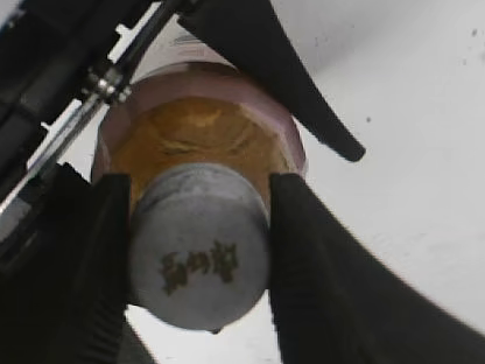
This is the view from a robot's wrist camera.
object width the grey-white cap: 2.5 centimetres
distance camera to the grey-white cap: 10.4 centimetres
